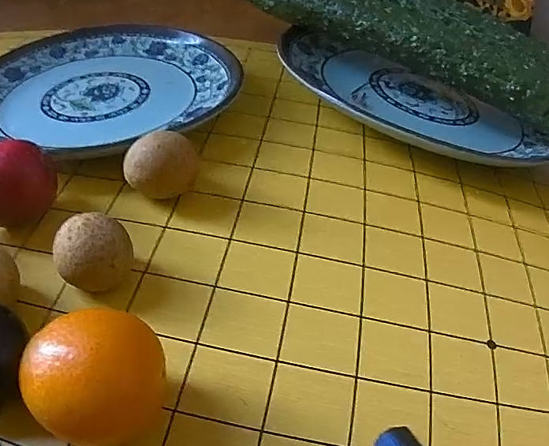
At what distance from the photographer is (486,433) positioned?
12.5cm

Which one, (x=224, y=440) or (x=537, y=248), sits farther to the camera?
(x=537, y=248)

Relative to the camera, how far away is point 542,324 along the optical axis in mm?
159

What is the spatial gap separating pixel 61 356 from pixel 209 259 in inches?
2.88

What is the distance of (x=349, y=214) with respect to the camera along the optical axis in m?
0.188

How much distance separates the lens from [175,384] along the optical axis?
12.5 centimetres

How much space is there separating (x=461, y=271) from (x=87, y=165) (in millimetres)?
155

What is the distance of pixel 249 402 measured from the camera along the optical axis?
0.124 metres

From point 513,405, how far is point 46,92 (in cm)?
25.5

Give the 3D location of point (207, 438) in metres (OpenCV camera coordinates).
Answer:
(-0.016, 0.055, 0.114)

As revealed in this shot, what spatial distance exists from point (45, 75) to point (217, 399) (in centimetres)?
21.7

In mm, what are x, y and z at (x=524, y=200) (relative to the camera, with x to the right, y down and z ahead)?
(124, -15, 217)

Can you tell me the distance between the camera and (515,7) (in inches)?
16.24

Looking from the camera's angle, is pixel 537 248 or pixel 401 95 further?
pixel 401 95

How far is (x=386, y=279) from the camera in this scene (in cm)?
16.5

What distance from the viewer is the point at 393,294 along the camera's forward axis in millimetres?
160

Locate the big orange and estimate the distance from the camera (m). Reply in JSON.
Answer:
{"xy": [93, 376], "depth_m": 0.093}

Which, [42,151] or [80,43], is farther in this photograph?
[80,43]
